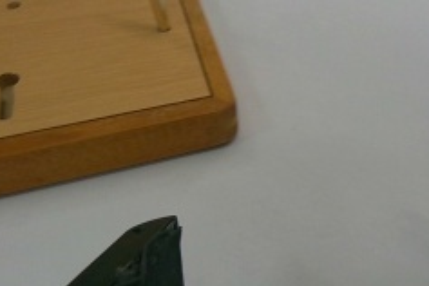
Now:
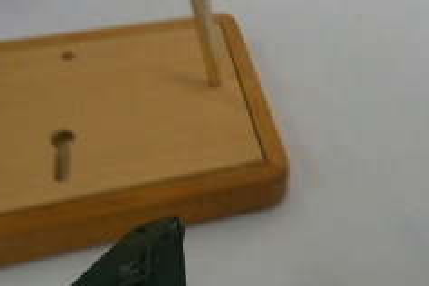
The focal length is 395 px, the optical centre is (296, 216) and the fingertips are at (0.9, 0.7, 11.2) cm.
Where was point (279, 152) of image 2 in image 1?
[226, 89]
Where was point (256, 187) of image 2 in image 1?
[203, 121]
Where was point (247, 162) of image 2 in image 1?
[194, 97]
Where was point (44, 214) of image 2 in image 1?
out of view
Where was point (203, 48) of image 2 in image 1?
out of view
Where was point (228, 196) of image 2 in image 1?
[176, 131]
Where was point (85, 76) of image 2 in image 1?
[32, 24]
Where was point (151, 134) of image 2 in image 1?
[97, 75]
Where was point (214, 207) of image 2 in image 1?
[162, 143]
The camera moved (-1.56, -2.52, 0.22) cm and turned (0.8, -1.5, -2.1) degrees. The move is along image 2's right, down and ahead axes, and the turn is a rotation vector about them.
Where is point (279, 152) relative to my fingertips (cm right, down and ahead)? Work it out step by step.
Match in image 1: (226, 89)
Lens distortion: small
With the camera's turn undone = (226, 89) rotated by (-0.8, 1.5, 2.1) degrees = (241, 93)
Parallax in y = 93 − 152 = -59 px
Pixels from centre = 93 − 216 = -123 px
Depth = (focal length × move down − pixels from centre × move ahead) ÷ parallax = (395 × (-2.52) − (-123) × 0.22) ÷ (-59) = (-995.4 − (-27.06)) ÷ (-59) = -968.34 ÷ (-59) = 16.4 cm
Right of the camera = (x − centre x) × depth ÷ focal length = (279 − 296) × 16.4 ÷ 395 = -0.7 cm
Down from the camera = (y − centre y) × depth ÷ focal length = (152 − 216) × 16.4 ÷ 395 = -2.7 cm
Offset = (right, down, depth) − fingertips = (-0.7, -2.7, 16.4) − (0.9, 0.7, 11.2) = (-1.6, -3.4, 5.2) cm
Would the fingertips close on that exact spot? no
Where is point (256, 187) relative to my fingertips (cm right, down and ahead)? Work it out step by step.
Match in image 1: (203, 121)
Lens distortion: small
With the camera's turn undone = (203, 121) rotated by (-0.8, 1.5, 2.1) degrees = (218, 124)
Parallax in y = 124 − 187 = -63 px
Pixels from centre = 124 − 216 = -92 px
Depth = (focal length × move down − pixels from centre × move ahead) ÷ parallax = (395 × (-2.52) − (-92) × 0.22) ÷ (-63) = (-995.4 − (-20.24)) ÷ (-63) = -975.16 ÷ (-63) = 15.5 cm
Right of the camera = (x − centre x) × depth ÷ focal length = (256 − 296) × 15.5 ÷ 395 = -1.6 cm
Down from the camera = (y − centre y) × depth ÷ focal length = (187 − 216) × 15.5 ÷ 395 = -1.1 cm
Offset = (right, down, depth) − fingertips = (-1.6, -1.1, 15.5) − (0.9, 0.7, 11.2) = (-2.5, -1.8, 4.3) cm
Would the fingertips close on that exact spot? no
